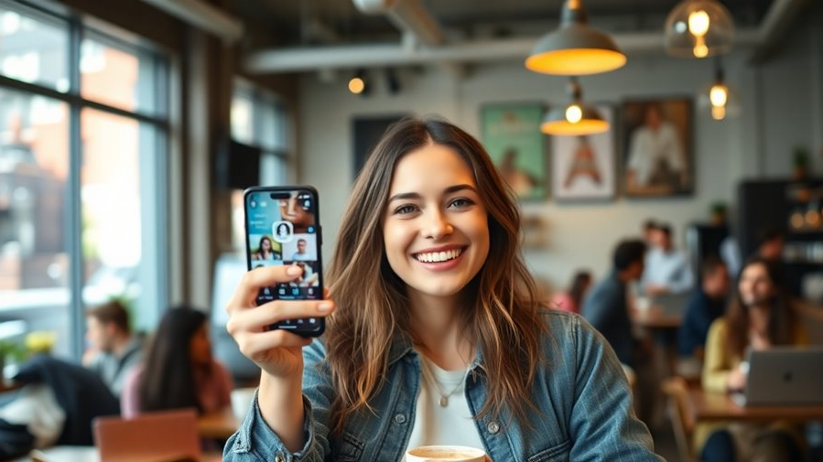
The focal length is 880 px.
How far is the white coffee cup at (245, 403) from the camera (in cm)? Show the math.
Edges: (250, 387), (237, 422)
Real size ≈ 14.9 cm
Apparent size = √((250 - 237)² + (422 - 387)²) = 37 px
Distance from the camera = focal length × real size / apparent size = 880 × 14.9 / 37 = 354.4 cm
